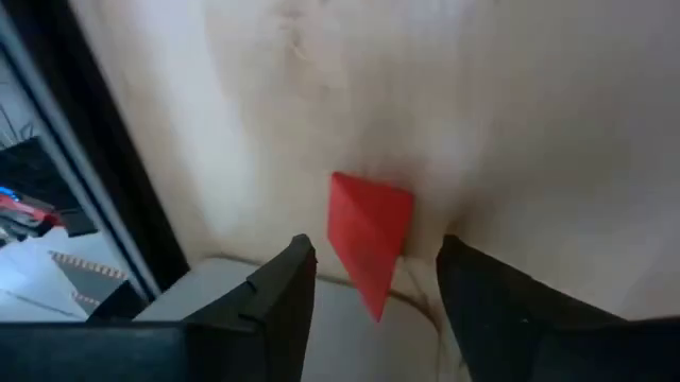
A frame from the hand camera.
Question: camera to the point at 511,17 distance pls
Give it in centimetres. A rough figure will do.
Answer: 7 centimetres

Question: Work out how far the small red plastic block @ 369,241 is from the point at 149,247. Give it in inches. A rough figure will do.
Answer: 5 inches

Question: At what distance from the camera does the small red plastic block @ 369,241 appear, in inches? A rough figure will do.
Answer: 4 inches

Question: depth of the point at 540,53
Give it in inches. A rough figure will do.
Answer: 3 inches

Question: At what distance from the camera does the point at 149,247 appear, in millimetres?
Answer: 165 millimetres

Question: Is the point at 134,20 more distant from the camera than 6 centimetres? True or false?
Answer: True

